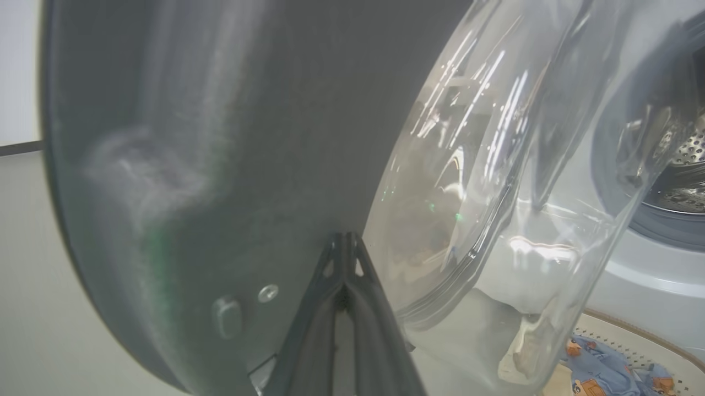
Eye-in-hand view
Tell me which of the surface at 633,236 and the surface at 585,351 sits nearer to the lens. surface at 633,236
Estimate how far from the lens the surface at 620,273 is. Measure in millimetres. Number only. 431
please estimate depth for the surface at 592,315
Measure in millimetres. Number only. 467
Distance of the surface at 622,309 from the lens? Measure in millimetres. Number only. 461
Let me check the distance from the surface at 592,315 to the surface at 620,273. Measure in millimetres. Number only. 91
Estimate how far from the lens the surface at 619,271 is. Measure in millimetres. Number only. 430
